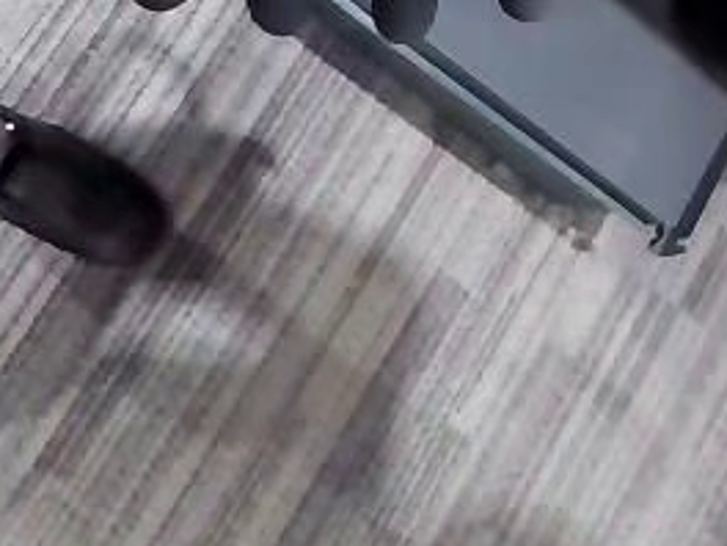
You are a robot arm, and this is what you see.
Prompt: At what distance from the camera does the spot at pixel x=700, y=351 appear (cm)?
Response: That's 72.3 centimetres.

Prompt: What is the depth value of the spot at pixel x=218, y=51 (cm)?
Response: 59.2 centimetres from the camera.

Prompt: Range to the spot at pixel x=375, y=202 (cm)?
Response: 63.1 centimetres.

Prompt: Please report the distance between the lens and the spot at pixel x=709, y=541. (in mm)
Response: I'd say 737 millimetres.

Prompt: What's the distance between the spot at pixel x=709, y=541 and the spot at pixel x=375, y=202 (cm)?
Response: Looks like 41.8 centimetres.

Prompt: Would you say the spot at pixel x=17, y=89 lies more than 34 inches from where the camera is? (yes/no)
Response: no

